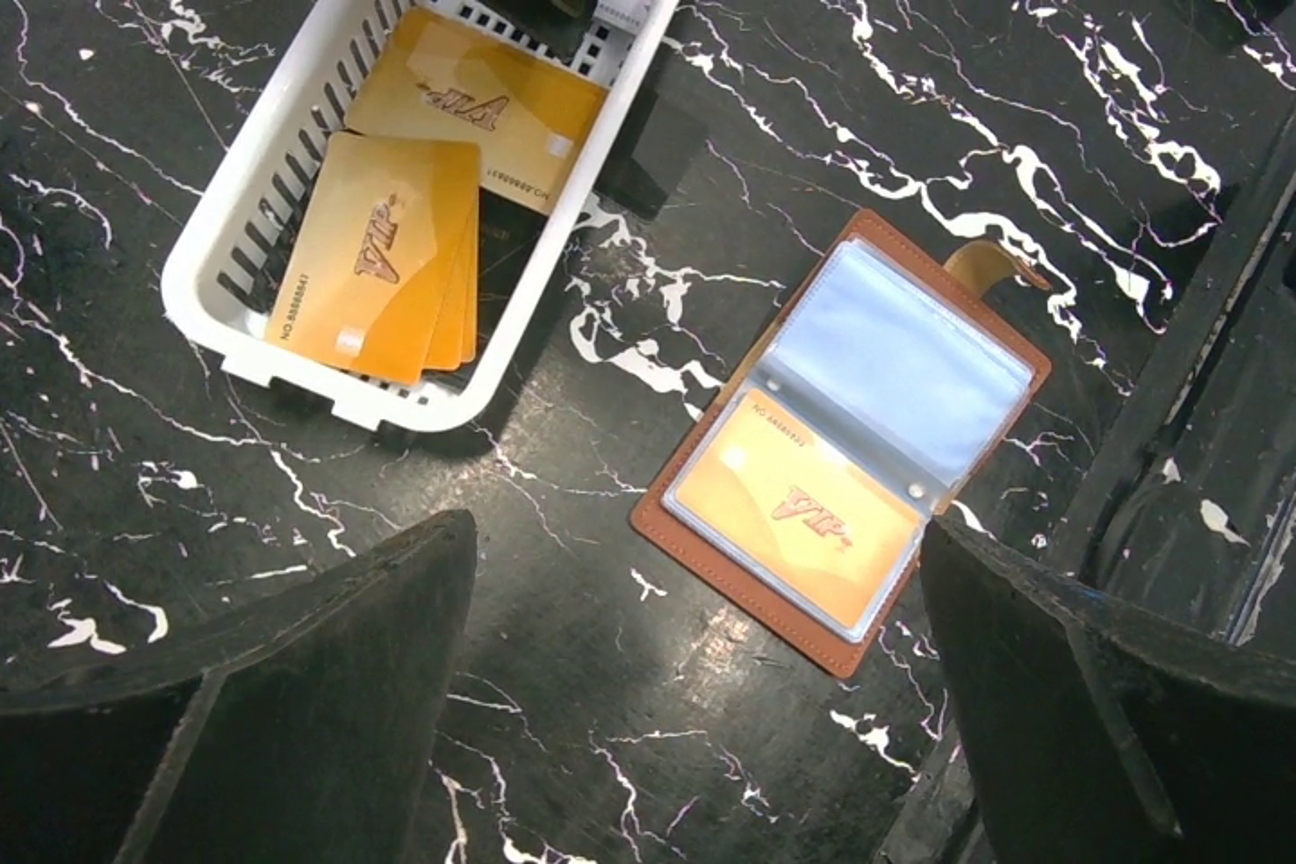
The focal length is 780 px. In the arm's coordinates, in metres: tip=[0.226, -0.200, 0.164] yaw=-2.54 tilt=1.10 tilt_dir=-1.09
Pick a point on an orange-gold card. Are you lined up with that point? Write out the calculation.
Orange-gold card: at (769, 494)
Where the gripper would land if lowered straight down: (605, 566)
Gap right in the image: about 0.060 m
Gap up in the image: about 0.028 m
Image right, in the arm's axes = (cos(yaw), sin(yaw)) = (cos(-2.54), sin(-2.54)) = (-0.824, -0.566)
Image up, in the arm's axes = (-sin(yaw), cos(yaw)) = (0.566, -0.824)
Move = gap right * image right + gap up * image up = 0.060 * (-0.824, -0.566) + 0.028 * (0.566, -0.824) = (-0.034, -0.057) m
Target = tip + move = (0.226, -0.200) + (-0.034, -0.057) = (0.192, -0.257) m
Length of the move = sqrt((-0.034)^2 + (-0.057)^2) = 0.066 m
Lined up (within 0.02 m)? 0.066 >= 0.02, so no
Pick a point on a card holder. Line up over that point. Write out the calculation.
Card holder: at (886, 378)
Where the gripper would land if lowered straight down: (605, 566)
Gap right in the image: about 0.106 m
Gap up in the image: about 0.074 m
Image right, in the arm's axes = (cos(yaw), sin(yaw)) = (cos(-2.54), sin(-2.54)) = (-0.824, -0.566)
Image up, in the arm's axes = (-sin(yaw), cos(yaw)) = (0.566, -0.824)
Move = gap right * image right + gap up * image up = 0.106 * (-0.824, -0.566) + 0.074 * (0.566, -0.824) = (-0.045, -0.121) m
Target = tip + move = (0.226, -0.200) + (-0.045, -0.121) = (0.181, -0.321) m
Length of the move = sqrt((-0.045)^2 + (-0.121)^2) = 0.129 m
Lined up before moving (within 0.02 m)? 0.129 >= 0.02, so no
